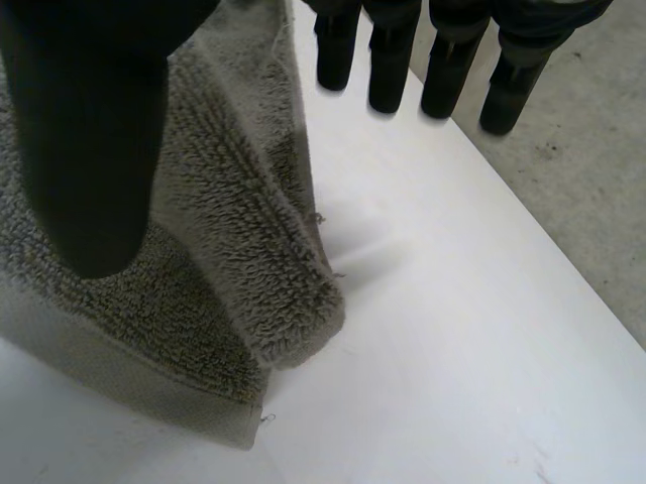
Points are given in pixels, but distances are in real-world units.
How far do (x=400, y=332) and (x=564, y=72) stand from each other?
467 millimetres

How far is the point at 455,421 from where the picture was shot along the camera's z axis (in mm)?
234

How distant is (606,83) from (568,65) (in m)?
0.05

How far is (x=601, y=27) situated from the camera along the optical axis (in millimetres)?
481

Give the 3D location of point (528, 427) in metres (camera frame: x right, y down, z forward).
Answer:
(0.145, 0.131, 0.273)

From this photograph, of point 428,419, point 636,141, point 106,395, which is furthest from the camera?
point 636,141

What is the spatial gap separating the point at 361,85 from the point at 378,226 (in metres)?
0.24

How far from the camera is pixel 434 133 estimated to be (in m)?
0.51

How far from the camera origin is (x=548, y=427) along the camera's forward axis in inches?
11.31

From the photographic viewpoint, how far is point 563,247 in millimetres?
556

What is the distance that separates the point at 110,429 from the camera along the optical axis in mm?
138

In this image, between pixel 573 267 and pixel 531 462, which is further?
pixel 573 267

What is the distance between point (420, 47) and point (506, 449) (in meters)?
0.58

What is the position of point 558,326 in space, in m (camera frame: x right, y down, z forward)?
(0.242, 0.089, 0.400)

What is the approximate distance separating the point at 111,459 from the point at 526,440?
0.25 meters

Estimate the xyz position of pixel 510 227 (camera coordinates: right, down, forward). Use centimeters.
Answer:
(23.0, -1.4, 47.7)

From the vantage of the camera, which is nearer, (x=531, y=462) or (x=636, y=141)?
(x=531, y=462)

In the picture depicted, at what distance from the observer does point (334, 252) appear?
261mm

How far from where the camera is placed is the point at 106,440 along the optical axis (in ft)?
0.45

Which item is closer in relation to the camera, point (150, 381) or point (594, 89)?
point (150, 381)

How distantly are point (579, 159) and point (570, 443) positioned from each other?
0.38m

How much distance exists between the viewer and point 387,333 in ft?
0.80

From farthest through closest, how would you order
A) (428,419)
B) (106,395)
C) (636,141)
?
(636,141) → (428,419) → (106,395)
